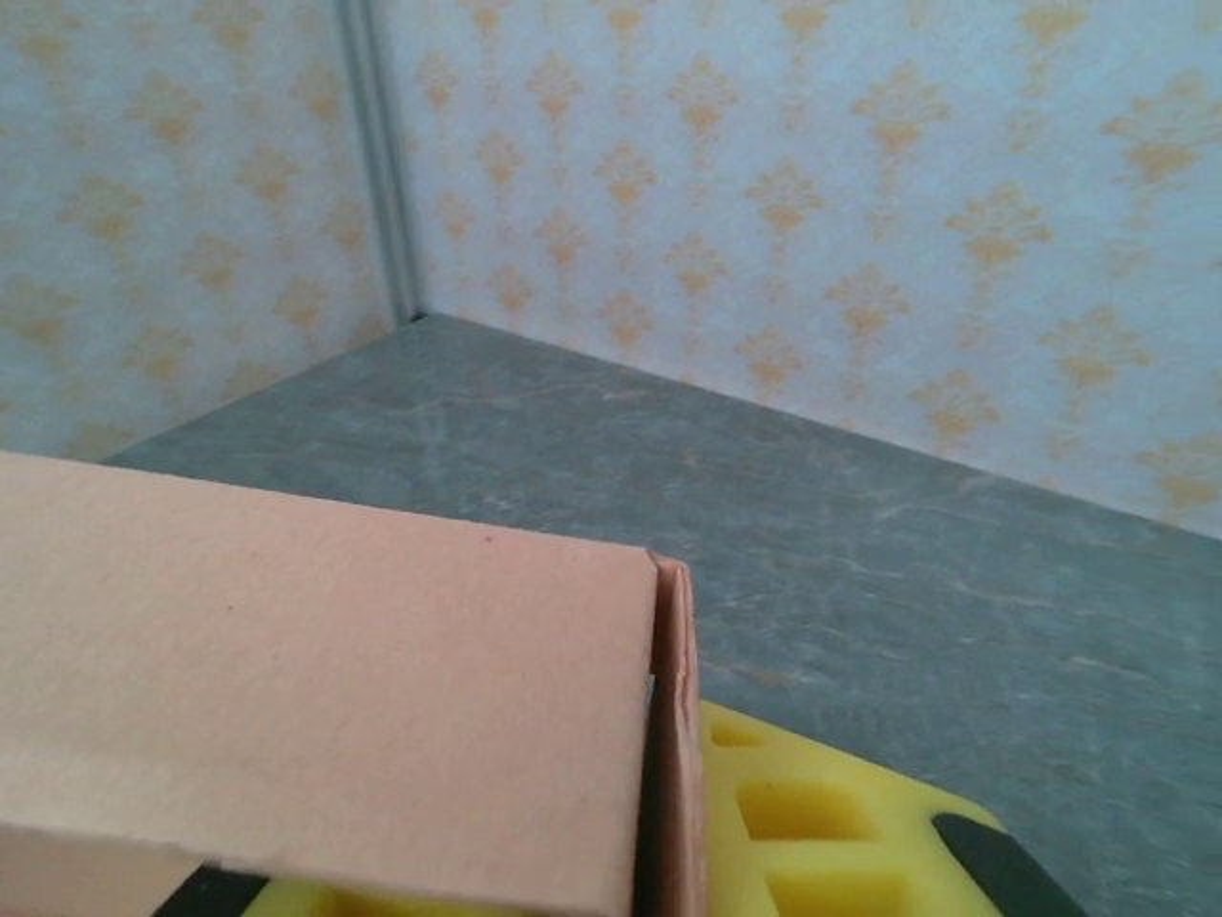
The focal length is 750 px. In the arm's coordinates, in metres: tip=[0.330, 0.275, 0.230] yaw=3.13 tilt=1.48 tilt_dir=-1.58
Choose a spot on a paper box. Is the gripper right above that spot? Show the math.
Paper box: at (363, 698)
Spot straight below the gripper: (621, 733)
Offset right in the picture ≈ -0.021 m
Offset up in the picture ≈ -0.020 m, after correcting for the viewing angle (in raw pixels, the point is above the landing spot)
Picture right, in the arm's axes = (cos(yaw), sin(yaw)) = (cos(3.13), sin(3.13)) = (-1.000, 0.012)
Picture up, in the arm's axes = (-sin(yaw), cos(yaw)) = (-0.012, -1.000)
Move = offset right × picture right + offset up × picture up = -0.021 × (-1.000, 0.012) + (-0.020) × (-0.012, -1.000) = (0.021, 0.020) m
Target = tip + move = (0.330, 0.275) + (0.021, 0.020) = (0.351, 0.295) m
Distance to move = √(0.021² + 0.020²) = 0.029 m
Lined up (within 0.02 m)? 0.029 ≥ 0.02, so no
